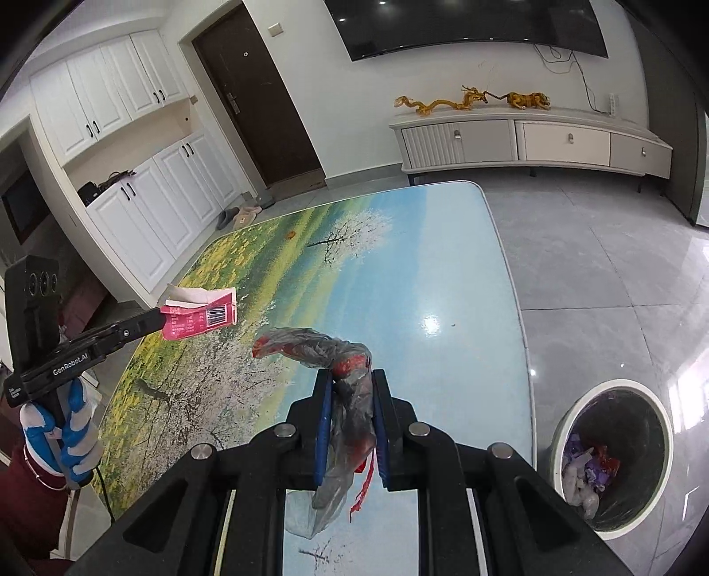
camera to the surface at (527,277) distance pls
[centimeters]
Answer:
around 76 centimeters
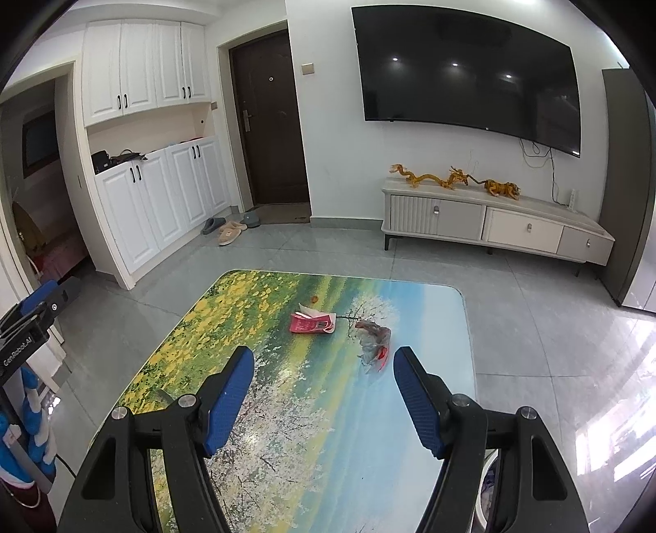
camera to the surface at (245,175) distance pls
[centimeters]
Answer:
around 251 centimeters
